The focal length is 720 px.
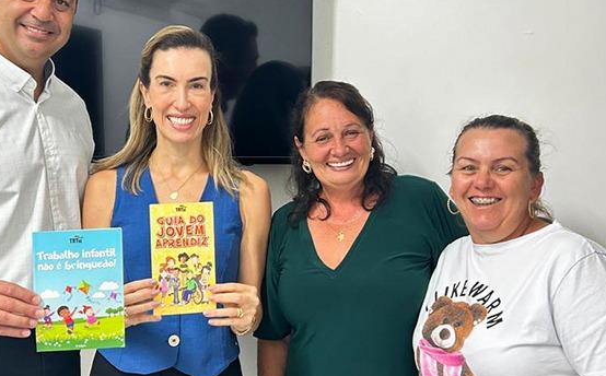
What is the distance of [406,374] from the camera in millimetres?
1617

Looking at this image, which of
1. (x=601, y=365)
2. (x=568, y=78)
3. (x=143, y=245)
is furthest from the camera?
(x=568, y=78)

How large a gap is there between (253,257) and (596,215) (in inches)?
37.1

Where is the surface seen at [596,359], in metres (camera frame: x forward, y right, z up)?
(1.34, 0.53, -0.31)

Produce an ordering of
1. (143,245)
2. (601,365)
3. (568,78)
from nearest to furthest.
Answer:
(601,365)
(143,245)
(568,78)

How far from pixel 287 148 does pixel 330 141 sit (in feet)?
1.68

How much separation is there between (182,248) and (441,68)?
37.9 inches

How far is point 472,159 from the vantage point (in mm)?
1497

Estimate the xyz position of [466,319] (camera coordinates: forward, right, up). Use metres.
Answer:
(1.48, 0.33, -0.26)

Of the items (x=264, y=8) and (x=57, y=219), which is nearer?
(x=57, y=219)

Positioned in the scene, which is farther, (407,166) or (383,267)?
(407,166)

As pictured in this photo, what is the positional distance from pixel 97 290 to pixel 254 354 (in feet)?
3.13

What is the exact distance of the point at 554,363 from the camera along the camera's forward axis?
139 centimetres

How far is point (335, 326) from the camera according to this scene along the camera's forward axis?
1609mm

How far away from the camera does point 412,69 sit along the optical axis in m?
2.09

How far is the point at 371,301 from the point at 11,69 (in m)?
0.95

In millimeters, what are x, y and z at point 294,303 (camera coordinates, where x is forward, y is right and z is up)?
(1639, -19, -261)

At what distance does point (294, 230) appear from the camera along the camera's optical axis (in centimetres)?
171

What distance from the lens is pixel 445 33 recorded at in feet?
6.75

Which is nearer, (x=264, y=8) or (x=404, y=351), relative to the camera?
(x=404, y=351)

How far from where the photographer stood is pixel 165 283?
1.52 metres

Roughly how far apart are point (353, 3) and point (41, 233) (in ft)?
3.87

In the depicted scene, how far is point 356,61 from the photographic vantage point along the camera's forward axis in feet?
7.04
